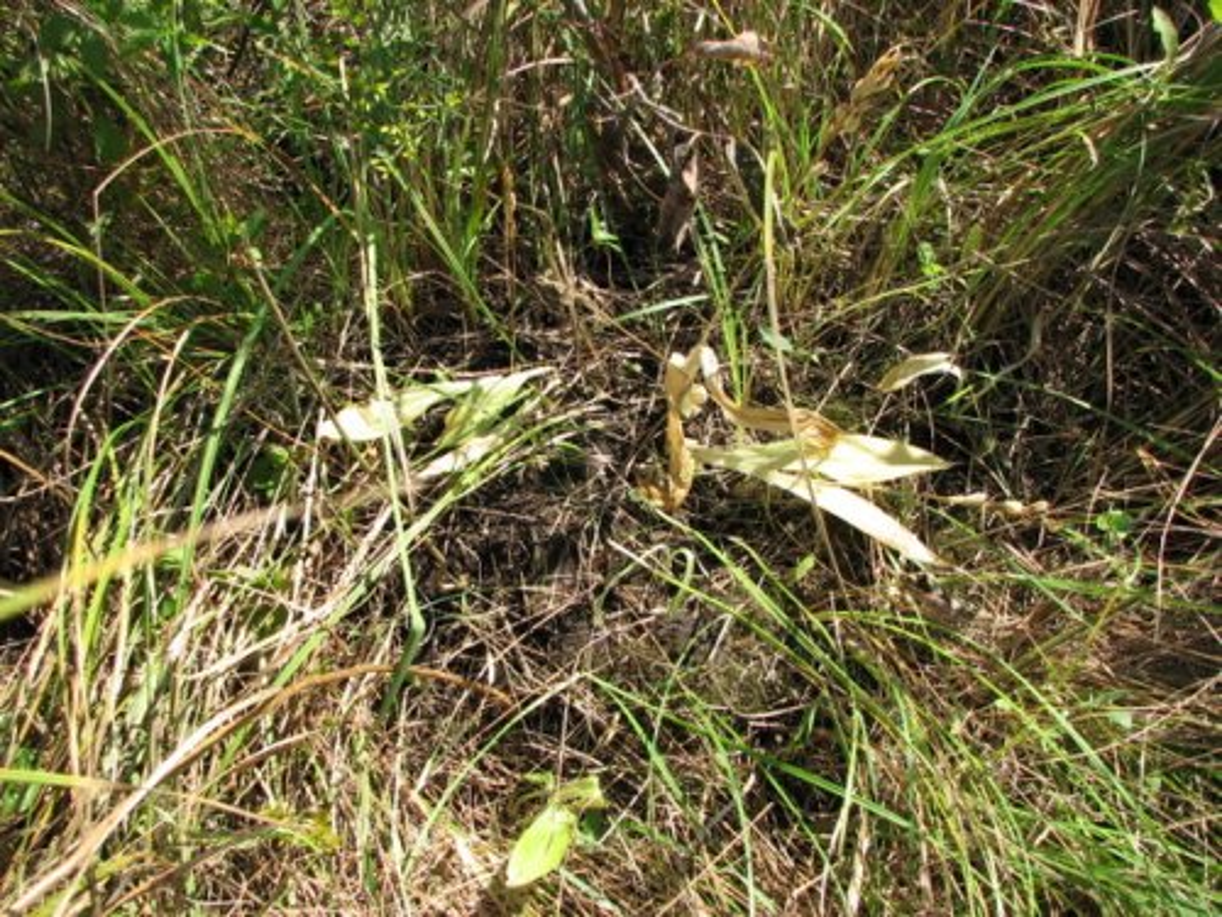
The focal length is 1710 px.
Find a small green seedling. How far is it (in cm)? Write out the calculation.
Position in the image: (553, 832)
Opposite edges: (509, 886), (595, 776)
Span in the image = √((595 − 509)² + (886 − 776)²) = 140 px
Real span ≈ 7.6 cm
Depth = focal length × real span ÷ span in the image = 1710 × 7.6 ÷ 140 = 92.8 cm
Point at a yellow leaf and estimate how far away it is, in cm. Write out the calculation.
Position in the image: (856, 514)
Opposite edges: (768, 473), (939, 561)
Span in the image = √((939 − 768)² + (561 − 473)²) = 192 px
Real span ≈ 10.9 cm
Depth = focal length × real span ÷ span in the image = 1710 × 10.9 ÷ 192 = 97.1 cm
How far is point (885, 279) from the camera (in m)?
1.032
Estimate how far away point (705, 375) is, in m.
0.996
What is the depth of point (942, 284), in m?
1.041
